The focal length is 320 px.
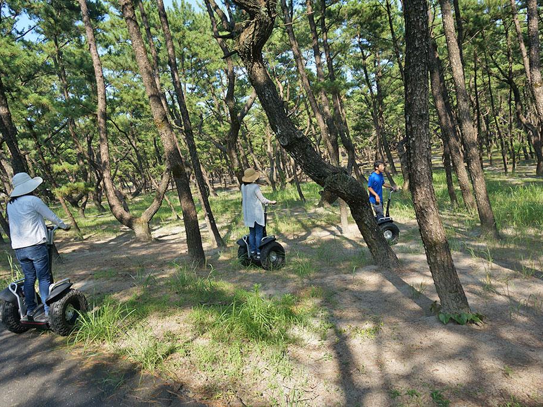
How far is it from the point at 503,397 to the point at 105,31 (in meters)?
18.2

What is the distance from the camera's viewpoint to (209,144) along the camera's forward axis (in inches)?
1153

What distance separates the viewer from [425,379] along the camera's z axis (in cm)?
278

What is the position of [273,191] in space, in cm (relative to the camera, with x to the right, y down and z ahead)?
(10, -72, 1971)

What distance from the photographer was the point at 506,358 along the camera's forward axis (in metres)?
2.92

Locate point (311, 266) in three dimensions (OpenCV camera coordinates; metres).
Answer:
(0.76, 1.20, 6.05)

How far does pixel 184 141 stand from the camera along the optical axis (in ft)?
80.9

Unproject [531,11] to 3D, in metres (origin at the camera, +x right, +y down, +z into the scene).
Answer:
(5.57, -4.12, 6.89)

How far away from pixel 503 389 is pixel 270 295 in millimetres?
2830

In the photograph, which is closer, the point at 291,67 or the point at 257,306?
the point at 257,306

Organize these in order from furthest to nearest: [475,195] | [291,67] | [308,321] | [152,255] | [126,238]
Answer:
[291,67]
[126,238]
[152,255]
[475,195]
[308,321]

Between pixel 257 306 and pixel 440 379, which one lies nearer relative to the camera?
pixel 440 379

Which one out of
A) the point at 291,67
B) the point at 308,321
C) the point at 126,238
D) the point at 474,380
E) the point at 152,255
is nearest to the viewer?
the point at 474,380

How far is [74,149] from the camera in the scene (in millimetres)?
24634

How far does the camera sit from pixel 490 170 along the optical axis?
22369 mm

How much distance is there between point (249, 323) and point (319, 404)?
4.13 ft

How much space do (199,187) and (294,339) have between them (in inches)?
218

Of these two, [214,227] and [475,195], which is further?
[214,227]

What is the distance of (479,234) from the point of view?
282 inches

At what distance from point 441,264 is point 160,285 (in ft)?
14.2

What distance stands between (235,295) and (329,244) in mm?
3873

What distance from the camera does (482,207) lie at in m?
6.91

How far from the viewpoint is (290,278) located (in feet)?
18.0
